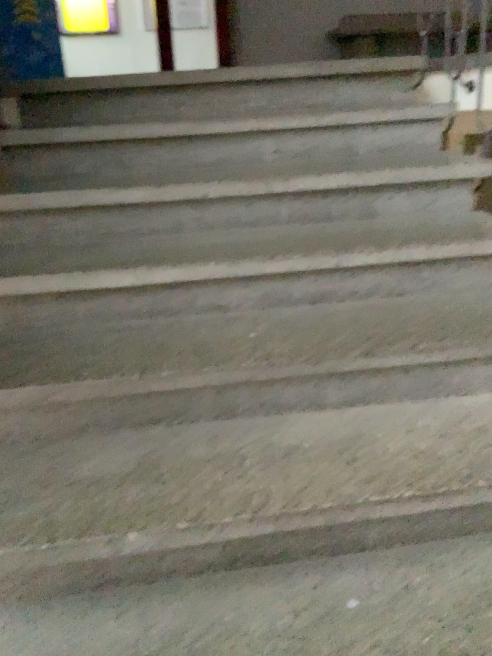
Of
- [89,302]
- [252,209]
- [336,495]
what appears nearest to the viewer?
[336,495]

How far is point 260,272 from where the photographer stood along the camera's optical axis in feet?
5.18

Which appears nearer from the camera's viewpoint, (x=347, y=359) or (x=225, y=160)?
(x=347, y=359)

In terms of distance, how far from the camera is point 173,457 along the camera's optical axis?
1282 mm

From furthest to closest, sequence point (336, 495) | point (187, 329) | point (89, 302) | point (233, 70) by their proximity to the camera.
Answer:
point (233, 70) > point (89, 302) > point (187, 329) > point (336, 495)

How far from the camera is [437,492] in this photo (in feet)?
3.80

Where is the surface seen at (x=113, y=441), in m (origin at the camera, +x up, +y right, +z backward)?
(-0.26, -0.31, -1.35)

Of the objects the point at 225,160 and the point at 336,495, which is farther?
the point at 225,160

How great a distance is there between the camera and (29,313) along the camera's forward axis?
1.62m

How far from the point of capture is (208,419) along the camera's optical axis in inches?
55.1

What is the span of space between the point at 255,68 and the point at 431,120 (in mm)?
716

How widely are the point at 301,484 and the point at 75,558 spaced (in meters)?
0.45

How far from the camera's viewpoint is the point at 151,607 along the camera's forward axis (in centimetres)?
110

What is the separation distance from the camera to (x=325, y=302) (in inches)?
63.9

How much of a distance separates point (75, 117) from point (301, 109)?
86 cm

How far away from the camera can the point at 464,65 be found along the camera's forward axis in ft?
7.05

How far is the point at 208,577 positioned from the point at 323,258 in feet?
2.82

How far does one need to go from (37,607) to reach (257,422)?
59 cm

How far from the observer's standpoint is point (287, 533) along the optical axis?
3.79 ft

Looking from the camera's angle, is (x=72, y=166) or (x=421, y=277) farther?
(x=72, y=166)

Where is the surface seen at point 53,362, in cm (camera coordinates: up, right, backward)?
(-8, -46, -138)

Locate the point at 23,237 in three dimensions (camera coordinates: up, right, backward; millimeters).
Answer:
(278, -680, -1777)

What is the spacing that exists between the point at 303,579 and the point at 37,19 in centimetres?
352
